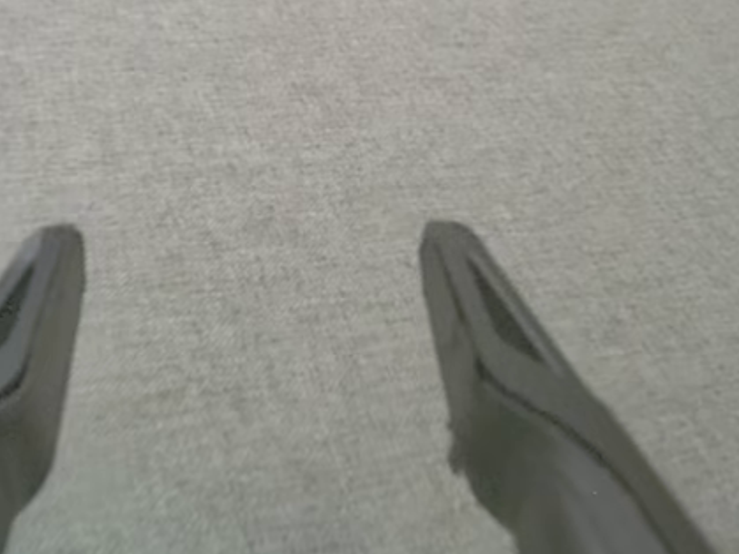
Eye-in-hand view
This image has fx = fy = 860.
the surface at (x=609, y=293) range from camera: 17.8 cm
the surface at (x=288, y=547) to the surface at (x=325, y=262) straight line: 5.5 cm
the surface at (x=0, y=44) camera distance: 18.9 cm
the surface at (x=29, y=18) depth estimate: 19.8 cm
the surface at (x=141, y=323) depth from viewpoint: 14.8 cm
